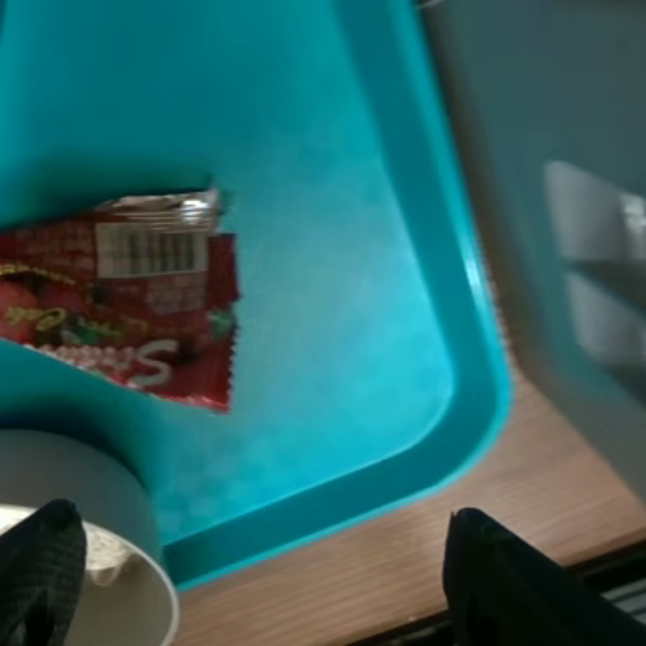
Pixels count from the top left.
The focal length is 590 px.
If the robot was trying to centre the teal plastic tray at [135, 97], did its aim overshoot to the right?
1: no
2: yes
2
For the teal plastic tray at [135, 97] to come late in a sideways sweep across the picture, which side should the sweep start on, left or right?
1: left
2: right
2
